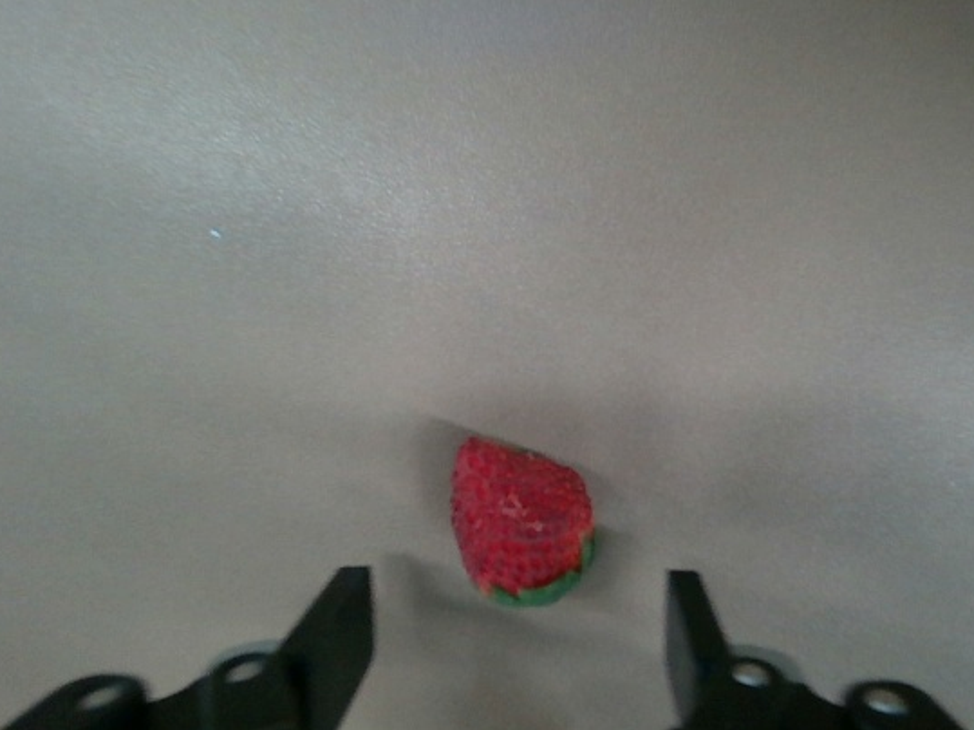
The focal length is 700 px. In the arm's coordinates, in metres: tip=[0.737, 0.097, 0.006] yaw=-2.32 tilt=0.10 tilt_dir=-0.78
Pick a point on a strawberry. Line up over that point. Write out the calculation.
Strawberry: pixel (523, 514)
Going straight down, the gripper lands at: (524, 600)
Gap right in the picture ≈ 0.001 m
Gap up in the picture ≈ 0.024 m
Picture right, in the arm's axes = (cos(yaw), sin(yaw)) = (cos(-2.32), sin(-2.32)) = (-0.681, -0.732)
Picture up, in the arm's axes = (-sin(yaw), cos(yaw)) = (0.732, -0.681)
Move = gap right × picture right + gap up × picture up = 0.001 × (-0.681, -0.732) + 0.024 × (0.732, -0.681) = (0.017, -0.017) m
New position = tip + move = (0.737, 0.097) + (0.017, -0.017) = (0.754, 0.080) m
Distance to move = √(0.017² + (-0.017)²) = 0.024 m
Lined up before moving (within 0.02 m)? 0.024 ≥ 0.02, so no
